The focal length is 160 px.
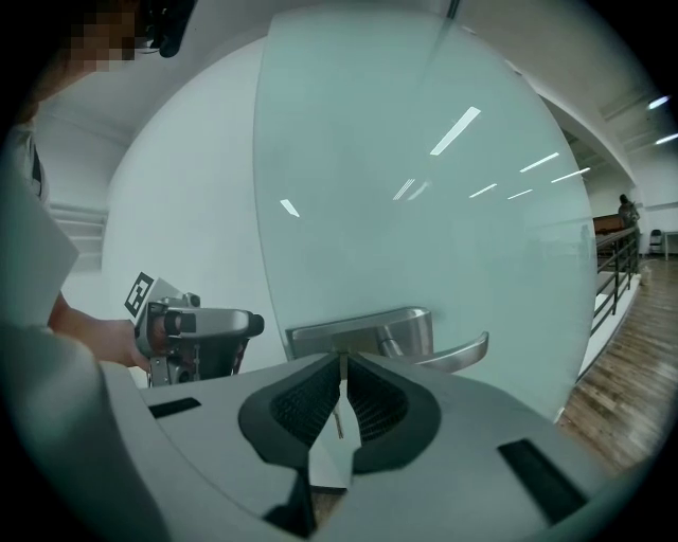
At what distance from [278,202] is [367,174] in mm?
115

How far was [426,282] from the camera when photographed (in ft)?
0.604

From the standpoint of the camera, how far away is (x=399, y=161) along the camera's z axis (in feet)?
0.587

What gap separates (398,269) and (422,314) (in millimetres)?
60

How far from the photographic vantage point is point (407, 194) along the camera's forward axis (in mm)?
180

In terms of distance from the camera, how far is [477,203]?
179mm

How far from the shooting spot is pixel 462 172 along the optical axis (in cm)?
17.7

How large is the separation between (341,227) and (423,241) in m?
0.101

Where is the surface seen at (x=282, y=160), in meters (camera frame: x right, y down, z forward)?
(-0.078, -0.145, 0.177)

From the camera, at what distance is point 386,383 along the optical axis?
6.5 cm

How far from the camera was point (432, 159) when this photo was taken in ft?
0.585

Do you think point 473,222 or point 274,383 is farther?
point 473,222

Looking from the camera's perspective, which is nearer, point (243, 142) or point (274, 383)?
point (274, 383)

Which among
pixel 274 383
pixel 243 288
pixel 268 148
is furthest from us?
pixel 243 288

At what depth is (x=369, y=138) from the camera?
0.179 m

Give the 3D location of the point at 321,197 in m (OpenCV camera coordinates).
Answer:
(-0.024, -0.089, 0.180)

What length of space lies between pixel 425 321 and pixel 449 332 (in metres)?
0.054
